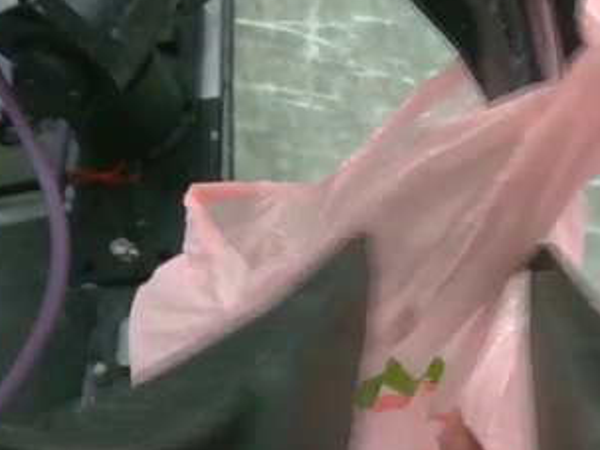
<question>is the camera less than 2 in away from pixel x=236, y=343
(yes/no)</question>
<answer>no</answer>
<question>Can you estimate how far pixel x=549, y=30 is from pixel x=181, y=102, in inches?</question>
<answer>It's about 14.9 in.</answer>
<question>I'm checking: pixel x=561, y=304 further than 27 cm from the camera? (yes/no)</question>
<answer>no</answer>
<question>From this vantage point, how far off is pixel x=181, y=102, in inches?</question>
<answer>Its depth is about 20.1 in.</answer>
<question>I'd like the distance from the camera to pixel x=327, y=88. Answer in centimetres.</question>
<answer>About 53.0 cm.</answer>
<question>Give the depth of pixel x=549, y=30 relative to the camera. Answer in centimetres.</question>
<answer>15.0 cm from the camera.</answer>
